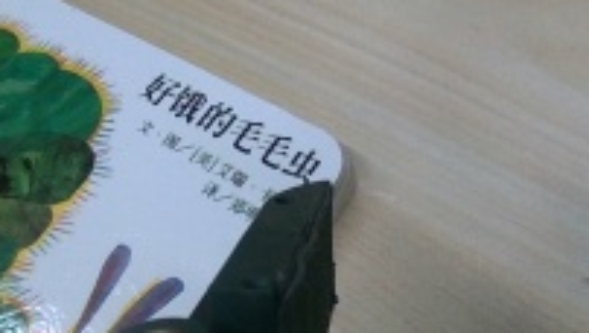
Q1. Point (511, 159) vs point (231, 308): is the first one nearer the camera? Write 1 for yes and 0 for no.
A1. 0

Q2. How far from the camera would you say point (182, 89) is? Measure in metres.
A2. I'd estimate 0.162 m.

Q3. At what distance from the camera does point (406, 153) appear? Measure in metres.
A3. Estimated at 0.147 m.

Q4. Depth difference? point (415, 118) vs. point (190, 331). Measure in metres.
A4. About 0.081 m.

